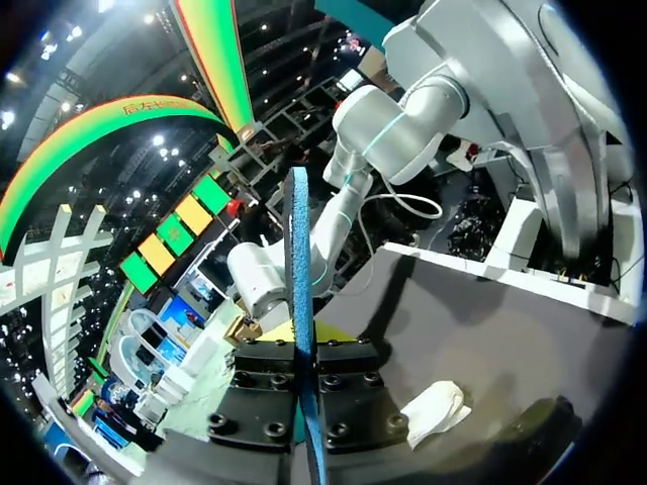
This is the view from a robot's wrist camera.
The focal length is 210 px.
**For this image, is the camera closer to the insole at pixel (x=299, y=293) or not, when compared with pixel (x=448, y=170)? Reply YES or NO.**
YES

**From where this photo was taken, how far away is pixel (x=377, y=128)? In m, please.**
0.30

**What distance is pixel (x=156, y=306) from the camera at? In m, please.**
5.33

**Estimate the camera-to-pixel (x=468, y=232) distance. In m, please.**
1.47

